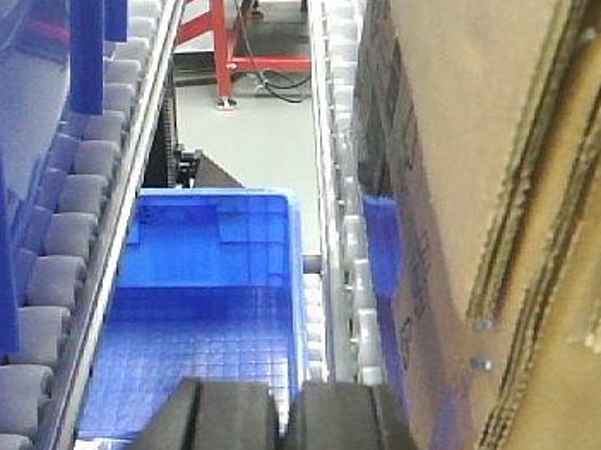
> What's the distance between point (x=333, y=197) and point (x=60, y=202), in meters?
0.164 m
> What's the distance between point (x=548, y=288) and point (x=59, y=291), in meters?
0.268 m
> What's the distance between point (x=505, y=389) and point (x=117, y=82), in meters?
0.420 m
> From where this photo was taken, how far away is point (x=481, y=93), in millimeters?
201 mm
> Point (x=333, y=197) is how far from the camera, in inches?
20.3 in
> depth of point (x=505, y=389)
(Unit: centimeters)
19.5 cm
